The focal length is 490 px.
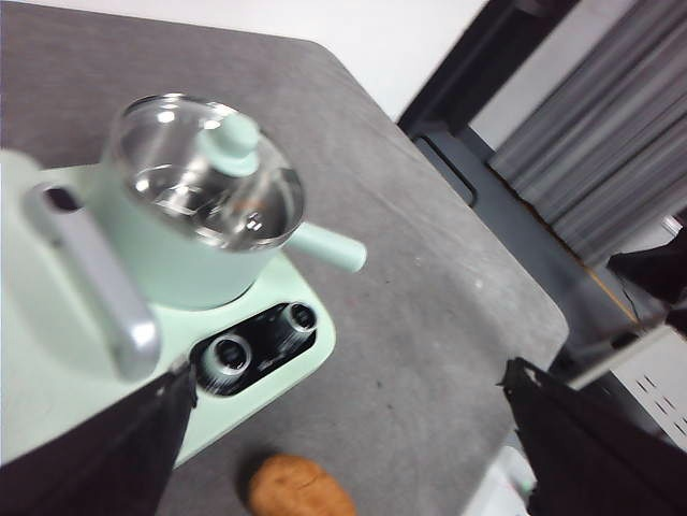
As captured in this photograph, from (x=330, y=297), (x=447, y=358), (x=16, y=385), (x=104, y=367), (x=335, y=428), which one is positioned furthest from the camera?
(x=447, y=358)

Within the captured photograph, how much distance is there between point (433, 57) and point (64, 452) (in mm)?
1615

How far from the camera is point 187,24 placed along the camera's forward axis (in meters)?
0.790

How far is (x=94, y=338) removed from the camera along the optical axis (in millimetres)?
309

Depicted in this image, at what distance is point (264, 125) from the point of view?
29.05 inches

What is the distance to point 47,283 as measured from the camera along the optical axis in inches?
12.37

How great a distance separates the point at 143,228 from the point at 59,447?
277 millimetres

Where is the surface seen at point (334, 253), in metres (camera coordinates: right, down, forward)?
(-0.016, -0.005, 0.460)

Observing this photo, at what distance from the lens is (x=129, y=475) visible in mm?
94

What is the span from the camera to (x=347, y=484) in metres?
0.452

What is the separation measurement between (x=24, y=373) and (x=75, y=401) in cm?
3.2

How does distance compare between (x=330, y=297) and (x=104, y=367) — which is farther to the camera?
(x=330, y=297)

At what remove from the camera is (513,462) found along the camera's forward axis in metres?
0.592

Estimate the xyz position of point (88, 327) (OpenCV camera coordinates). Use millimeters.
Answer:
(-167, 44, 310)

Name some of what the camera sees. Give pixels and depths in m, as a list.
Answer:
- potato (298,488): 0.392 m

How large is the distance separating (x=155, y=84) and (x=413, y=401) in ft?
1.707

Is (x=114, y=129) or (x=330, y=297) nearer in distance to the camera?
(x=114, y=129)

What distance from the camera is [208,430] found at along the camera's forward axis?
0.351 m
